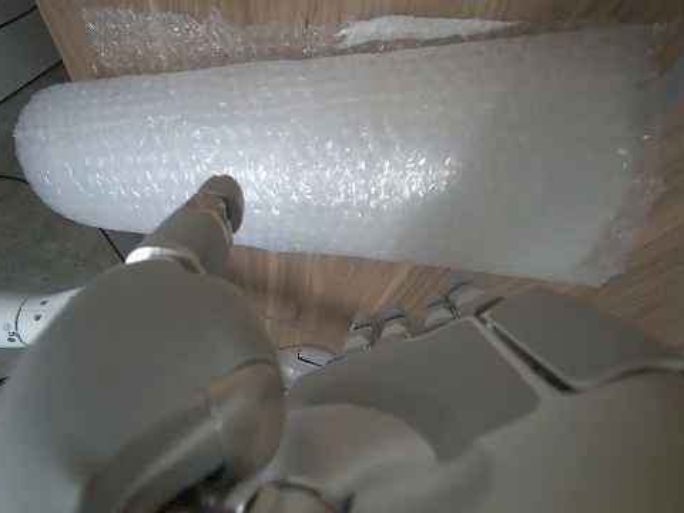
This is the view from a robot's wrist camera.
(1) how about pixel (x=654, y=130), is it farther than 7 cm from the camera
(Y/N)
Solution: Y
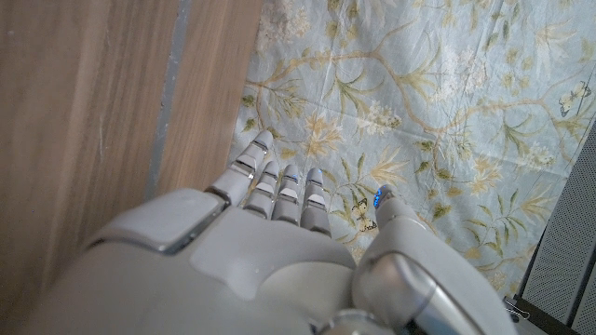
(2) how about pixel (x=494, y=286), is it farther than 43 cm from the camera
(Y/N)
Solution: Y
